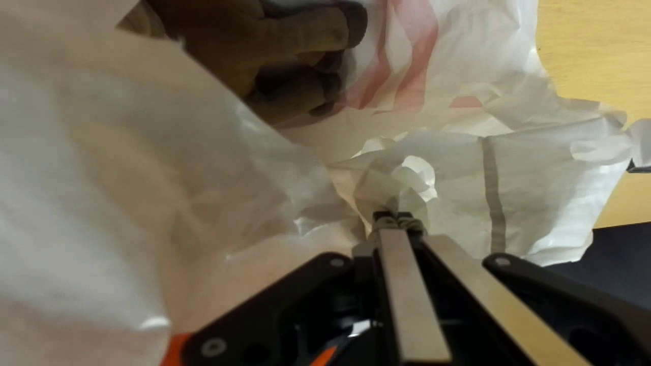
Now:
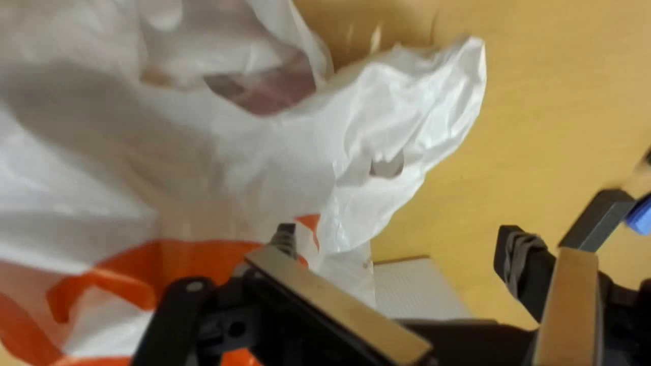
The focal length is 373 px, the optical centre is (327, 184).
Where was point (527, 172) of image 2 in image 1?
[617, 58]
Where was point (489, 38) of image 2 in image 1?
out of view
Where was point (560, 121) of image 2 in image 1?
out of view
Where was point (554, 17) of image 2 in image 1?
out of view
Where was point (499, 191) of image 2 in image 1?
[570, 80]
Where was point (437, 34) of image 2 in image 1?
out of view
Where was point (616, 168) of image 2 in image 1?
out of view
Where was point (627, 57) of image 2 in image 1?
out of view
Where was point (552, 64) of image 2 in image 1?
out of view
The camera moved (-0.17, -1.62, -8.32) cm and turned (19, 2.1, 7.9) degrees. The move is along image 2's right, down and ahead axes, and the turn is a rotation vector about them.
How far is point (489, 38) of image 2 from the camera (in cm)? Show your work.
In image 1: out of view, so can't triangulate
Depth by eye ≈ 35.0 cm
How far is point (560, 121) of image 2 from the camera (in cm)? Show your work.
In image 1: out of view, so can't triangulate
Depth by eye ≈ 45.0 cm
